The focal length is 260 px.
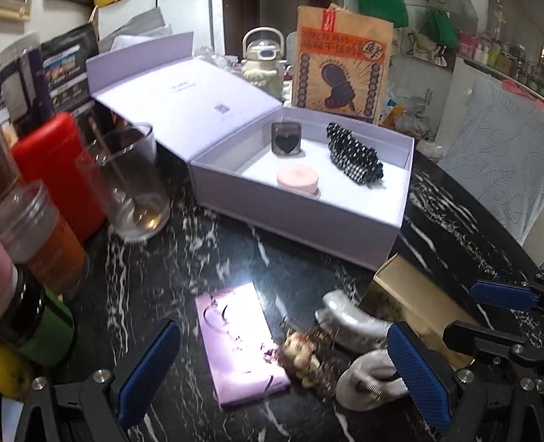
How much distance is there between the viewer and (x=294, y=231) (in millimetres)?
250

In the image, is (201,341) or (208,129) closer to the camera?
(201,341)

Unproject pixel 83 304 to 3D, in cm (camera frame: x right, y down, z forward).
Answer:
(-19.5, 7.9, 19.8)

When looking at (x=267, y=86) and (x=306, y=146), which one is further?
(x=267, y=86)

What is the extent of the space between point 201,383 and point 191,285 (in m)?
0.090

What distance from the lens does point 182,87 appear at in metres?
0.336

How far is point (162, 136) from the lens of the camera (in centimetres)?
27.0

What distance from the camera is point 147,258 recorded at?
24.3cm

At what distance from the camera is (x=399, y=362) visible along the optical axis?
8.4 cm

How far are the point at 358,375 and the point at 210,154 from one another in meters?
0.266

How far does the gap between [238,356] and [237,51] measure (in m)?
1.195

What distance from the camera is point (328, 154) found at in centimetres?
38.4

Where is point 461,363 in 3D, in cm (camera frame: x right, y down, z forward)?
(12.9, 9.3, 11.7)

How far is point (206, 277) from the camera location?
0.737 ft

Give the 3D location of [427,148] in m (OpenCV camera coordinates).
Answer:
(1.027, -0.514, 1.440)

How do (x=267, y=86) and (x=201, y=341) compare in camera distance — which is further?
(x=267, y=86)

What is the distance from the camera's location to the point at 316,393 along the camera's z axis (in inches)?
5.78

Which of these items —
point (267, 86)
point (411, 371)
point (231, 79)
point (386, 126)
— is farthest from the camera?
point (386, 126)

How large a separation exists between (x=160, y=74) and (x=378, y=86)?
0.354 m

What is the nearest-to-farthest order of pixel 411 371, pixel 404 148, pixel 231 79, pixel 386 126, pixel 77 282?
pixel 411 371
pixel 77 282
pixel 404 148
pixel 231 79
pixel 386 126

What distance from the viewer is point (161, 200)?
0.261 m

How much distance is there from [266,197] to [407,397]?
0.695 ft

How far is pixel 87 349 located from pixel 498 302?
346 millimetres
